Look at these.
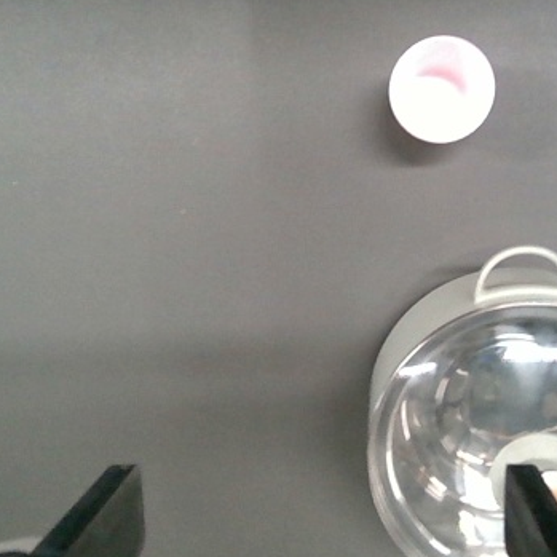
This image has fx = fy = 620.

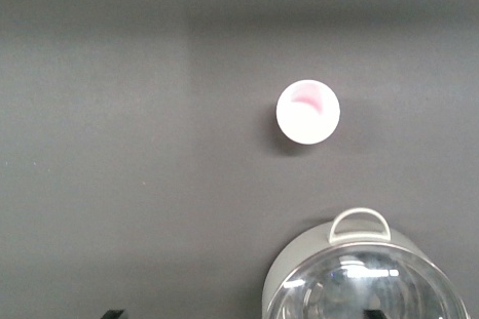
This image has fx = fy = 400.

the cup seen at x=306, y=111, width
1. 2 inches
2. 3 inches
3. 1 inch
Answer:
2. 3 inches
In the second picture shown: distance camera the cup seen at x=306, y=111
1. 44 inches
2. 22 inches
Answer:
2. 22 inches
